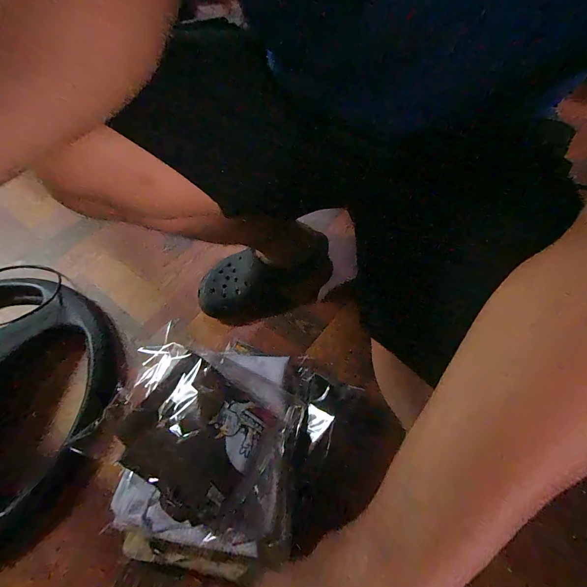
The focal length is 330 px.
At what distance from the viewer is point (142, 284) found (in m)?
0.68

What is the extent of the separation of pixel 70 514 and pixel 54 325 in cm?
31.8

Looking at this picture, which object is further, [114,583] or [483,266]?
[114,583]

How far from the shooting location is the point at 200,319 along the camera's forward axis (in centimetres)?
62.7

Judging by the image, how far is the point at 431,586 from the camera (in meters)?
0.14

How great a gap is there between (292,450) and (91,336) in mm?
431

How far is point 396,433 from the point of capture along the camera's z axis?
442 millimetres

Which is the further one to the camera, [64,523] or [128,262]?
[128,262]

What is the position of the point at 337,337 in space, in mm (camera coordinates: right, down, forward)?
(76, 77, 567)

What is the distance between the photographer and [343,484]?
0.42m

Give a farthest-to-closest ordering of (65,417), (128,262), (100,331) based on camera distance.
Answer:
1. (128,262)
2. (100,331)
3. (65,417)

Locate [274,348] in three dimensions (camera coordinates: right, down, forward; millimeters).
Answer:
(-34, 99, 588)

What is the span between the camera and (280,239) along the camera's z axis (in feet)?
2.12

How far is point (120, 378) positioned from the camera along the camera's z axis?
578mm

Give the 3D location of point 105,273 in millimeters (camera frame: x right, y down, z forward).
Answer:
(-391, -41, 684)

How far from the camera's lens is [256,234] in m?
0.64

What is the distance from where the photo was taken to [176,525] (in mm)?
395

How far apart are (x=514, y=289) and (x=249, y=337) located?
1.506ft

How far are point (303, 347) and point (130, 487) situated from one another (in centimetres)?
31.7

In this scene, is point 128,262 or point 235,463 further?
point 128,262

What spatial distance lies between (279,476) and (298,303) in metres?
0.31

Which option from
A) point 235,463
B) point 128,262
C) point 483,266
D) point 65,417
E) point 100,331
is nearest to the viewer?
point 483,266

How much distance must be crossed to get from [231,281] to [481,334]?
0.47 meters
